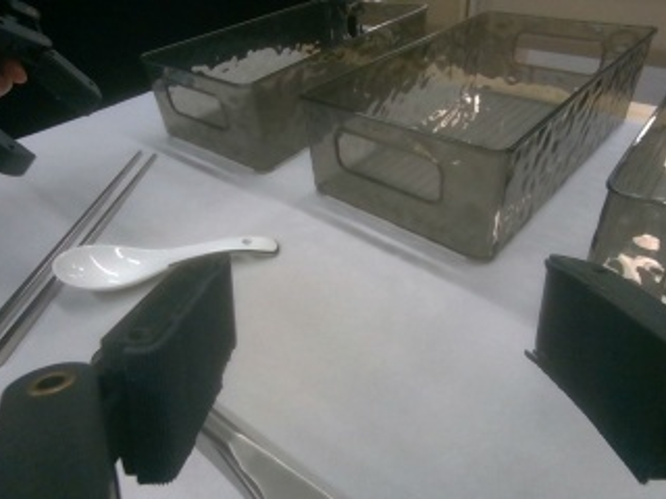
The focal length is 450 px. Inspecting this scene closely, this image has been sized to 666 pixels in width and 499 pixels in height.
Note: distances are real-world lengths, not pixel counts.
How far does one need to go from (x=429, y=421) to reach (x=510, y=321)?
0.07m

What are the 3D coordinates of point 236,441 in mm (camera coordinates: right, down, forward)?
(-43, 85, 201)

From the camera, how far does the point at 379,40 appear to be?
1.419 ft

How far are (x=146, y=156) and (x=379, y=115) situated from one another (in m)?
0.22

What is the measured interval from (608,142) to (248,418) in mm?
356

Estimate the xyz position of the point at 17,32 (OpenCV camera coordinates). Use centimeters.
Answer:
(-19.7, -13.6, 28.6)

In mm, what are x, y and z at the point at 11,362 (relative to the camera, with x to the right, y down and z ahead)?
(-176, 62, 251)

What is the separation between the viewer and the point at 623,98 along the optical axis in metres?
0.36

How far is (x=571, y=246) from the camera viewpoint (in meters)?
0.28

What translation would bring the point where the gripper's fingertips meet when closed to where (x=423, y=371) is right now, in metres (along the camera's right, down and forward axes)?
(0.033, 0.053, 0.109)

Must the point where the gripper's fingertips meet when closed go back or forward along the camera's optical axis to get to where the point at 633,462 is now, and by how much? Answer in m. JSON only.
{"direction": "back", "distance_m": 0.042}

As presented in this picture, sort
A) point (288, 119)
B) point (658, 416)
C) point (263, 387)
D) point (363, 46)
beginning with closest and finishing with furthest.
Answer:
point (658, 416) → point (263, 387) → point (288, 119) → point (363, 46)

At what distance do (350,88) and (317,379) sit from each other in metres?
0.22

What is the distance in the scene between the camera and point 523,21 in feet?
1.38

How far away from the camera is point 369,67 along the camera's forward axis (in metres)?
0.35

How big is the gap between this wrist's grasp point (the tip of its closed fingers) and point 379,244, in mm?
188

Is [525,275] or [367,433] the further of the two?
[525,275]

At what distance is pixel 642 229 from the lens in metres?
0.19

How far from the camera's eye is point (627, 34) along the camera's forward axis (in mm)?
366

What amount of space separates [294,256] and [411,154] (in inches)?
3.90

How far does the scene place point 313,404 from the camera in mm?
213

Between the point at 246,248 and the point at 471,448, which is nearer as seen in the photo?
the point at 471,448

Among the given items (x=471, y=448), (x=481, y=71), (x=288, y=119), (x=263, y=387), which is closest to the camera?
(x=471, y=448)

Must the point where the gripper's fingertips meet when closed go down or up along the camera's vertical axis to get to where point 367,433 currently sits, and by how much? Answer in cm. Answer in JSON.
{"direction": "down", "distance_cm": 7.5}

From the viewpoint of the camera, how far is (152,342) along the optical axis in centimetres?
6.5

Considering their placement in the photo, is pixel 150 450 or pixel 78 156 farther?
pixel 78 156

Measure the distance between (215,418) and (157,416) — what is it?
0.16 meters
